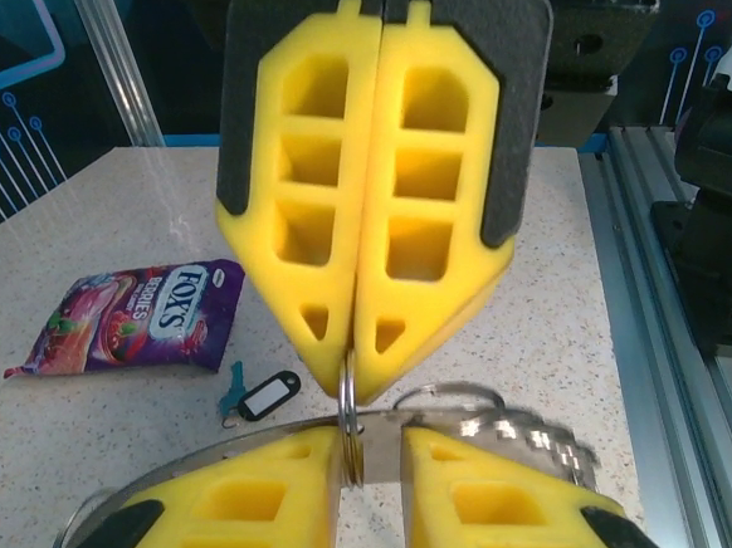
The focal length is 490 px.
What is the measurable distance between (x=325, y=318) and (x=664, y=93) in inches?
27.12

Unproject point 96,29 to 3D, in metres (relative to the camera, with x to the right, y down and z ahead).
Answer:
(-0.402, -0.364, 0.720)

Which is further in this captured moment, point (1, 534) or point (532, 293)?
point (532, 293)

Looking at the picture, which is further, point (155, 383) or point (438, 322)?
point (155, 383)

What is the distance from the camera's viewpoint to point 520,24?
0.243 feet

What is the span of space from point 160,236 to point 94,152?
0.317m

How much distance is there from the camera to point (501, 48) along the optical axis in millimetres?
75

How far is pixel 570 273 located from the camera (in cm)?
42.0

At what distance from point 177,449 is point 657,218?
0.457 meters

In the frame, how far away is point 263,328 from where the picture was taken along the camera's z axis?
0.408m

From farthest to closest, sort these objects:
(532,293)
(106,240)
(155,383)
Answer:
(106,240), (532,293), (155,383)

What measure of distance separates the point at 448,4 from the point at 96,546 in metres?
0.087

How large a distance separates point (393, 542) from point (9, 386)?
0.329 metres

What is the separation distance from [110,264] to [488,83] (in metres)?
0.524

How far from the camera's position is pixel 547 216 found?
49.4cm

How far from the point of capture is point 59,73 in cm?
68.6

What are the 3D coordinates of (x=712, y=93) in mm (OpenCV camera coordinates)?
(230, -120, 324)

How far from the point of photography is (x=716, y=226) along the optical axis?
361 millimetres

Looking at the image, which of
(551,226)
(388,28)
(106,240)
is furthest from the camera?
(106,240)

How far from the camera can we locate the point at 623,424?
0.301 metres

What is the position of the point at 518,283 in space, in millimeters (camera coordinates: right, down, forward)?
(130, 8, 417)

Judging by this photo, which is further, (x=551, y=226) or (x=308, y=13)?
(x=551, y=226)

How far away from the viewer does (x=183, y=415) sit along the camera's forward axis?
0.344m
